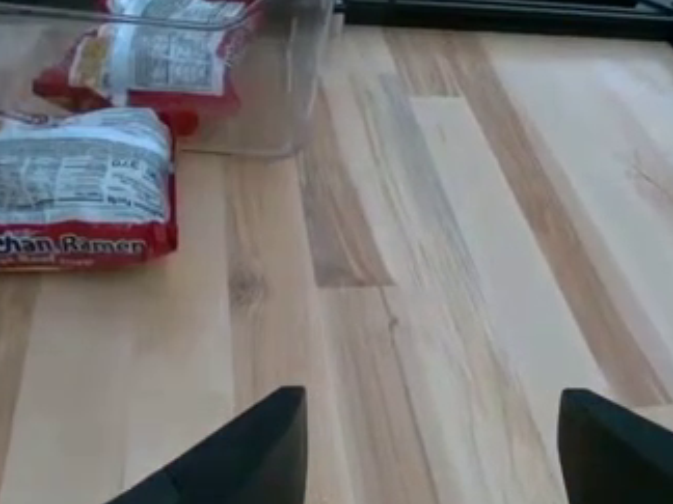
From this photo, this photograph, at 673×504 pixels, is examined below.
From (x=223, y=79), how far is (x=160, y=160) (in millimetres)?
67

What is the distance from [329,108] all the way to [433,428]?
261 millimetres

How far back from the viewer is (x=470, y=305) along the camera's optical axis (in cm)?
34.7

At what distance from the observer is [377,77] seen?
0.516 meters

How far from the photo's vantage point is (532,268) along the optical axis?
374mm

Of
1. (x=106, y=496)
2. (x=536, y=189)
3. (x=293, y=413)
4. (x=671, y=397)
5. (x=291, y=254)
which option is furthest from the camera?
(x=536, y=189)

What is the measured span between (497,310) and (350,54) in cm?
27.4

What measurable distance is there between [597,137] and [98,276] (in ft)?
1.162

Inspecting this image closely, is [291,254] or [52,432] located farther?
[291,254]

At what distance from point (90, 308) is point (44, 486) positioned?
92 mm

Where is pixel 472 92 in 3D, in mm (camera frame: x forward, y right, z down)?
(516, 104, -121)

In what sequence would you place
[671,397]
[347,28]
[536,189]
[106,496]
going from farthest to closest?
[347,28], [536,189], [671,397], [106,496]

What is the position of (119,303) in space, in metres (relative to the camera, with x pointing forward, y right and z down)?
(0.326, -0.103, 0.025)

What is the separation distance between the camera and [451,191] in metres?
0.420

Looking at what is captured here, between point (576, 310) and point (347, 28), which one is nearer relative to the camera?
point (576, 310)

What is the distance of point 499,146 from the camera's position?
0.464 m

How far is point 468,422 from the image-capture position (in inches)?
11.57

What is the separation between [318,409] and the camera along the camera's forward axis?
29.2 cm

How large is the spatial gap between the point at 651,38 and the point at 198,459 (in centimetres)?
66.3

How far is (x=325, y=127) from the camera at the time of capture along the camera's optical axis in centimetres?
45.8

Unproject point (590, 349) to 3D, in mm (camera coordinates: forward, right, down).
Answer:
(333, 130, 50)

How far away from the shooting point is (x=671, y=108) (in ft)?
1.743

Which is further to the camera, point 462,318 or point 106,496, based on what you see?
point 462,318
